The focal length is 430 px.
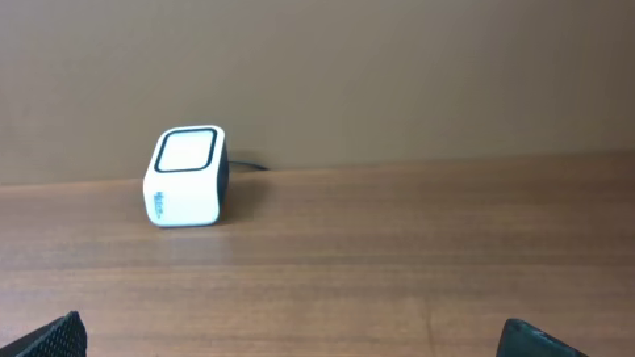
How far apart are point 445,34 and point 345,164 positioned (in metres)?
0.221

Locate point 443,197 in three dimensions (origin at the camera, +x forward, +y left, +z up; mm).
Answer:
(533, -154, -24)

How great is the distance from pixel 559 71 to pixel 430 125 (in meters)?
0.175

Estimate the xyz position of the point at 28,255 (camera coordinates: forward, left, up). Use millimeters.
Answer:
(472, 336, -89)

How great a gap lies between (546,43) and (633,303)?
1.133 feet

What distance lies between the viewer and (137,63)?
1.900ft

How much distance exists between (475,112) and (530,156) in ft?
0.353

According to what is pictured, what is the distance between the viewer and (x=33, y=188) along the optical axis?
64.3cm

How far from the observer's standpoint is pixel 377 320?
350 mm

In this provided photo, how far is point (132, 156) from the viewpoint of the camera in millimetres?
641

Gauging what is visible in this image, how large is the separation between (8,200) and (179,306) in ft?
1.390

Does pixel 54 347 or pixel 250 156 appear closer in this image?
pixel 54 347

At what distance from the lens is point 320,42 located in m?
0.565

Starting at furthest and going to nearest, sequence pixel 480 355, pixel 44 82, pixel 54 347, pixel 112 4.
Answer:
pixel 44 82 → pixel 112 4 → pixel 480 355 → pixel 54 347

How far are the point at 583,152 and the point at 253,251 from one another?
492 mm

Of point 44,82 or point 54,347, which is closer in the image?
point 54,347

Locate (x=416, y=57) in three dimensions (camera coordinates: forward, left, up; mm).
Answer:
(571, -129, 160)

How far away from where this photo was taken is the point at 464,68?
0.577 meters

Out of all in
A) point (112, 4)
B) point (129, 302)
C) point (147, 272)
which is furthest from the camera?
point (112, 4)

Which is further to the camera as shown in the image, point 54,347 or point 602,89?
point 602,89

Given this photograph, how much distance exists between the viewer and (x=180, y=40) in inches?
22.26

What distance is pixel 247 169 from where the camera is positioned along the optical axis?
0.649 m

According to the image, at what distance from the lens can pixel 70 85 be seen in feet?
1.950
